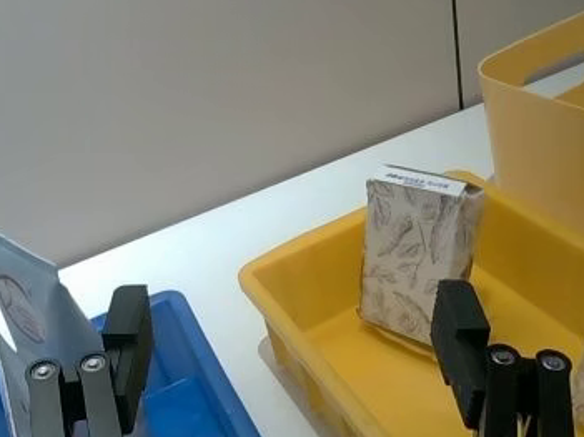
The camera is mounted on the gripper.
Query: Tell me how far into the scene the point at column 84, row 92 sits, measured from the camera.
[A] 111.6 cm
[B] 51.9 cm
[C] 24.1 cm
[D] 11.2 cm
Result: [B] 51.9 cm
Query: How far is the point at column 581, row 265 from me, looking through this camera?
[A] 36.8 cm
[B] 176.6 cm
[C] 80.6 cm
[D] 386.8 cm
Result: [A] 36.8 cm
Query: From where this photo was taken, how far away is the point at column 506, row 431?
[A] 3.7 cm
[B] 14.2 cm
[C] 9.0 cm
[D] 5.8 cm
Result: [B] 14.2 cm
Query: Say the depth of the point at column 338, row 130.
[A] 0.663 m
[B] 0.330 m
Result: [A] 0.663 m
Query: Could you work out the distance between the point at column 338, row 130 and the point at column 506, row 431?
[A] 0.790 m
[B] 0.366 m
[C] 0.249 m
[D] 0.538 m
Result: [D] 0.538 m
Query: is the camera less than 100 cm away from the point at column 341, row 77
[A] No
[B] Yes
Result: [B] Yes
